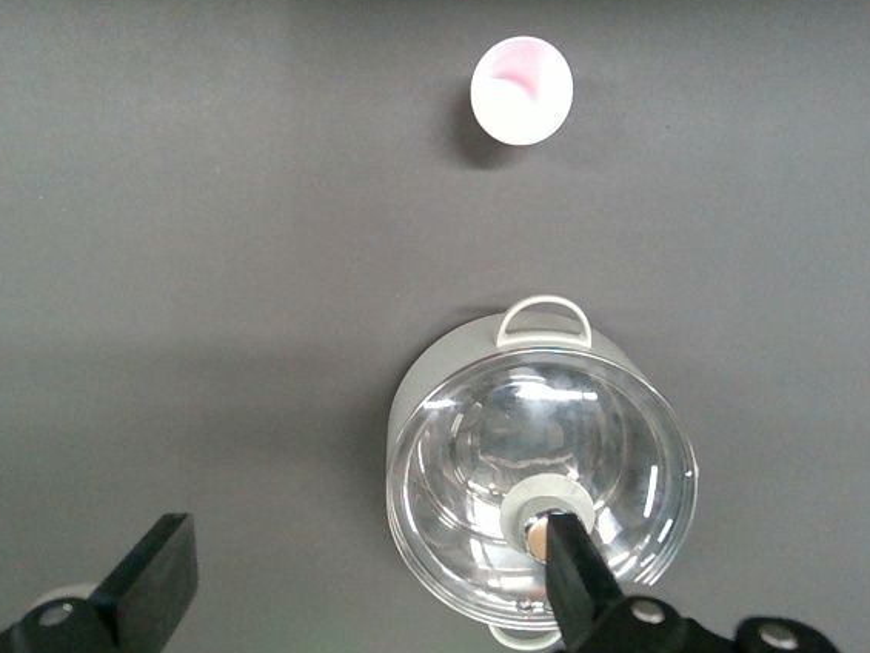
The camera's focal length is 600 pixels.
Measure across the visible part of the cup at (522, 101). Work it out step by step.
True size ≈ 8.1 cm
Edge pixels: (522, 37), (522, 145)
Size in pixels = 145 − 37 = 108 px
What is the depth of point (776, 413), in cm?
57.9
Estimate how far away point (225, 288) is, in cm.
56.7
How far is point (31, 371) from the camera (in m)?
0.592
